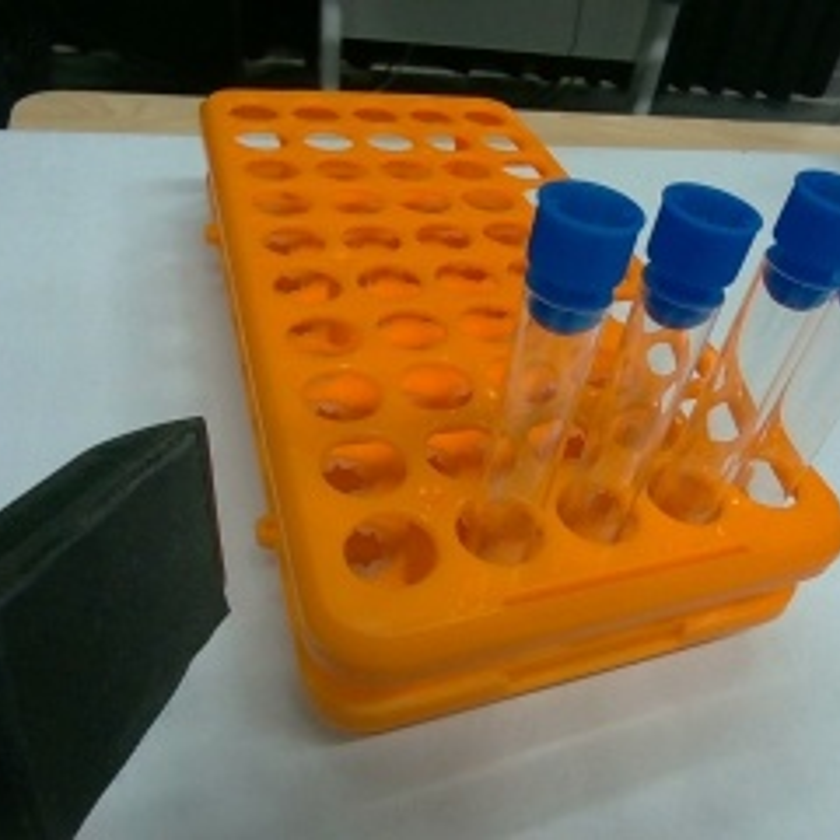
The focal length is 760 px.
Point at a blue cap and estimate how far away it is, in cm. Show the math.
Location: (586, 218)
Edges: (566, 330), (595, 186)
Size in pixels = sqrt((595 - 566)**2 + (330 - 186)**2) = 147 px
Actual size ~ 2.2 cm
Distance from the camera = focal length * actual size / size in pixels = 760 * 2.2 / 147 = 11.4 cm
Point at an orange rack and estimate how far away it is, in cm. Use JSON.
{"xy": [372, 187], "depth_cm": 25.2}
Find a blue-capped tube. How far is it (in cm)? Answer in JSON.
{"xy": [705, 229], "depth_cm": 11.3}
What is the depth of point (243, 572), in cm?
19.3
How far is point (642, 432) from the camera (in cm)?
14.4
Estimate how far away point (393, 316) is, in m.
0.205
